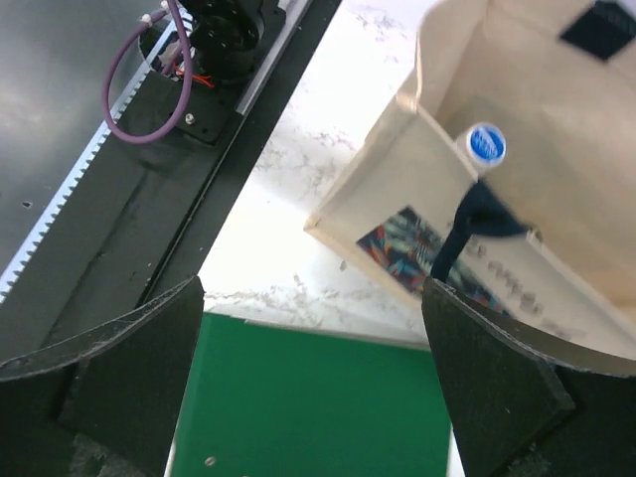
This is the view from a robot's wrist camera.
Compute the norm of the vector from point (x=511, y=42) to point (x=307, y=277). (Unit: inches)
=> roughly 11.1 inches
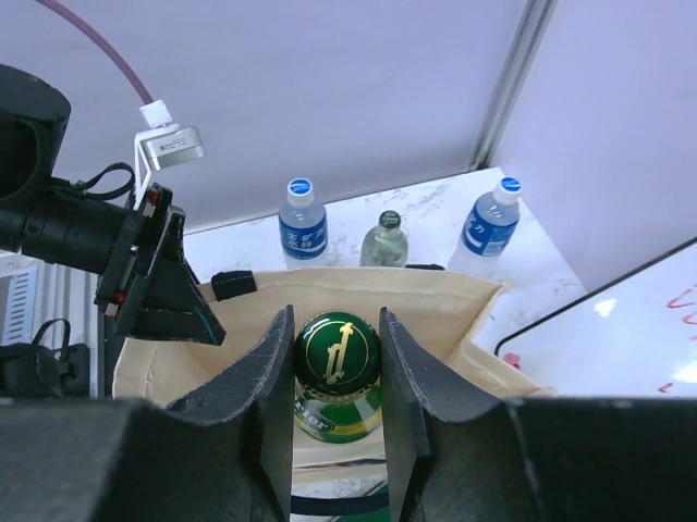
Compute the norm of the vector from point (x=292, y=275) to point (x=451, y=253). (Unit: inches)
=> roughly 15.6 inches
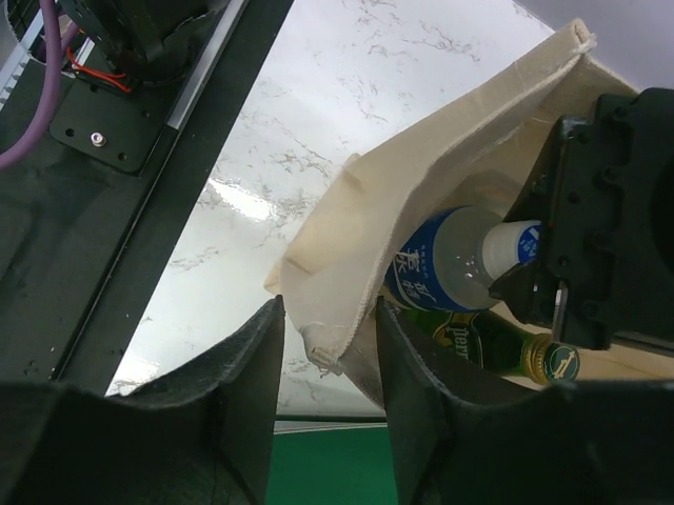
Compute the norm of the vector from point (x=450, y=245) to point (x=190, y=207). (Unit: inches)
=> roughly 9.2 inches
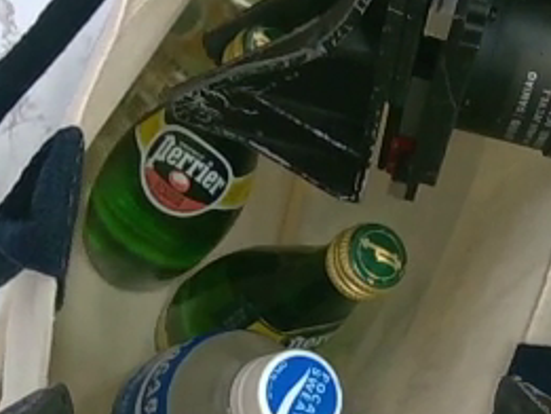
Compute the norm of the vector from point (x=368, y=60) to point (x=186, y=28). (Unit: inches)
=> roughly 4.8 inches
